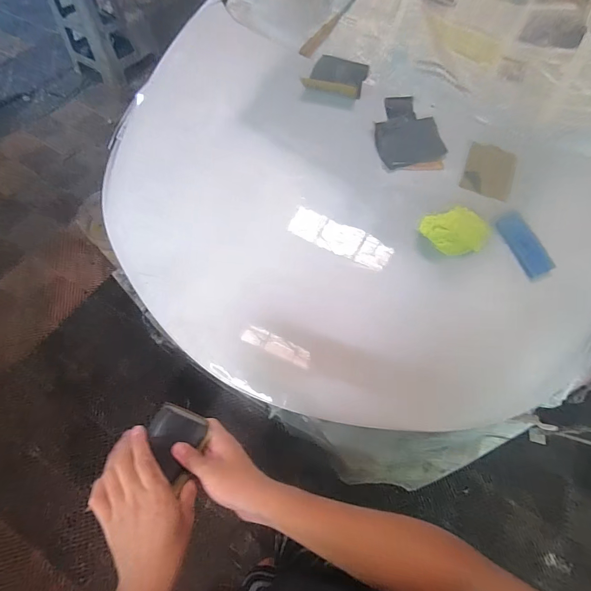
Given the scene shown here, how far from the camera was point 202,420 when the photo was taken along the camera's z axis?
0.443 metres

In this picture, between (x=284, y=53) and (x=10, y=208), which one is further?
(x=10, y=208)

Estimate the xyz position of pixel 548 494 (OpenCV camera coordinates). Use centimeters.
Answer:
(93.4, 73.5, 121.4)

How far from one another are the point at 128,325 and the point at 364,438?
110.9cm

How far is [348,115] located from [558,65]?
1.620 ft

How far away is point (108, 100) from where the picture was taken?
1949 mm

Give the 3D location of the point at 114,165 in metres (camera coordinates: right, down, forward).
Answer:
(-0.464, -0.334, 0.842)

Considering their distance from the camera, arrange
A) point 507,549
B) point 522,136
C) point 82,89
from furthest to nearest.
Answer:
point 82,89 > point 507,549 > point 522,136

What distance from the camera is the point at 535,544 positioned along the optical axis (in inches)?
46.52

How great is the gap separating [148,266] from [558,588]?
66.25 inches

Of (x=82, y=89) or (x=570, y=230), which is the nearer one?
(x=570, y=230)

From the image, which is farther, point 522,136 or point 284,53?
point 284,53

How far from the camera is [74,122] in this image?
6.213 ft

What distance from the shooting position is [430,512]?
4.082 ft

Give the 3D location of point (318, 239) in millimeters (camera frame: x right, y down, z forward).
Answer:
(56, -136, 807)

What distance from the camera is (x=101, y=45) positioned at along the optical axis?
1.848 m

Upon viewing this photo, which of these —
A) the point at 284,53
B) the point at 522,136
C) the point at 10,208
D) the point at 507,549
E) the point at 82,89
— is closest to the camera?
the point at 522,136

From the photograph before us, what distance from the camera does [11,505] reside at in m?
1.178

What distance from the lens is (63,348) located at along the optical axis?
1440mm

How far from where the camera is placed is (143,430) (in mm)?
408

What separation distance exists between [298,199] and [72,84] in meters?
2.083

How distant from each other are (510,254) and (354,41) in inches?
26.79

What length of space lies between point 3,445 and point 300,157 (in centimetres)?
152.9
